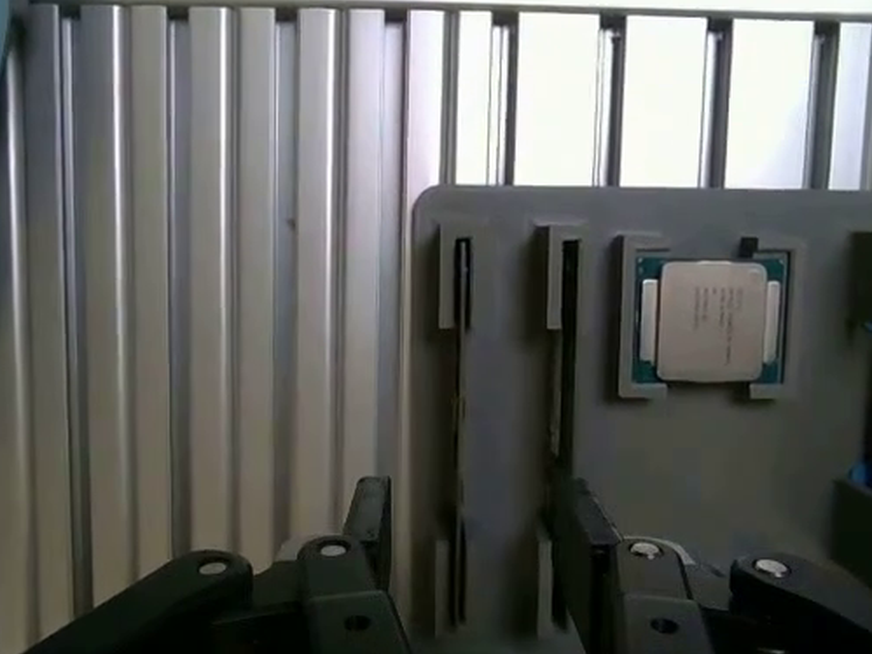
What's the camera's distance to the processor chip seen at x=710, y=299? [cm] 23.8 cm
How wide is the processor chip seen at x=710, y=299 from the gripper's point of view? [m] 0.038 m
